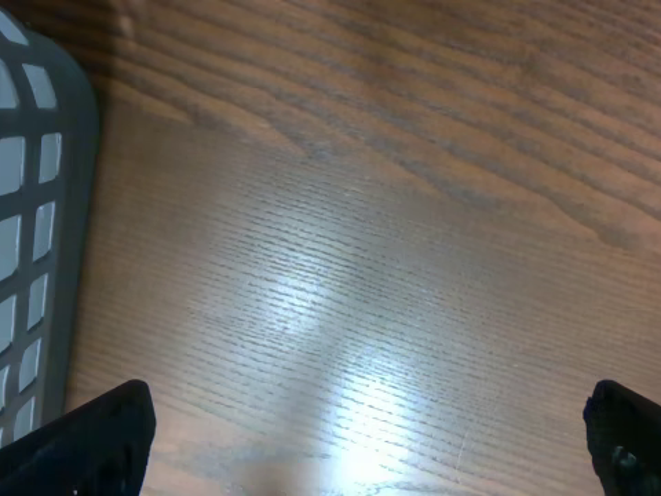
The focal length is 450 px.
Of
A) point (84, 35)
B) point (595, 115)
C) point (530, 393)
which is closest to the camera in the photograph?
point (595, 115)

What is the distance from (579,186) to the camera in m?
0.221

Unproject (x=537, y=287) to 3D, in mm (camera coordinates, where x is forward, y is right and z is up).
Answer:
(240, 115, -22)

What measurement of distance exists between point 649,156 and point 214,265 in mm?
240

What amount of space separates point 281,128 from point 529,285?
159mm

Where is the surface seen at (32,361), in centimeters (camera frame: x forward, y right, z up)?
(23.6, -14.9, -5.7)

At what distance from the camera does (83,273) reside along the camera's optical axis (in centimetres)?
27.7

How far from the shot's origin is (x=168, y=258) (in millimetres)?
267

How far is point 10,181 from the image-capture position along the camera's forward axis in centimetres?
17.8

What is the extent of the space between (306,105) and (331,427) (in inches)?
7.71

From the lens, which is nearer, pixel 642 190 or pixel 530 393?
pixel 642 190

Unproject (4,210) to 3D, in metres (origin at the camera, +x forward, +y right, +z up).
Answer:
(0.180, -0.124, 0.014)

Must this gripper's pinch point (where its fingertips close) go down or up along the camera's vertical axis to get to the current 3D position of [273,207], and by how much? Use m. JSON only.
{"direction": "up", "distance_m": 0.056}

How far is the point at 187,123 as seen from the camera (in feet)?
0.793

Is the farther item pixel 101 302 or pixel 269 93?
pixel 101 302

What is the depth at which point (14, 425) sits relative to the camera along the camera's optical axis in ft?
0.777

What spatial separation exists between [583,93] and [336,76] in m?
0.122

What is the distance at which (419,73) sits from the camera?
217mm

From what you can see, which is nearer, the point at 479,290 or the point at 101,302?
the point at 479,290

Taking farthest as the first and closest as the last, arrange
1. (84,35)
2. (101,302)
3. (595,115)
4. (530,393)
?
(101,302) → (530,393) → (84,35) → (595,115)

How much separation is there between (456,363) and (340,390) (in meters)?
0.073

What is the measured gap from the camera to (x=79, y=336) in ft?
0.956

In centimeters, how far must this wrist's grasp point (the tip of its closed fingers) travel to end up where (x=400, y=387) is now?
18.6

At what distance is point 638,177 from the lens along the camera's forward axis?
0.707ft

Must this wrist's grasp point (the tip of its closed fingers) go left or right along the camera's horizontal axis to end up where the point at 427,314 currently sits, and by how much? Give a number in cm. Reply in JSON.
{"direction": "right", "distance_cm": 4.9}

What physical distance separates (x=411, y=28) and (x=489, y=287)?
141 millimetres

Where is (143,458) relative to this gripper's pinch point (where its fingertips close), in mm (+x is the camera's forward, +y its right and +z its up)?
(4, -47, -11)
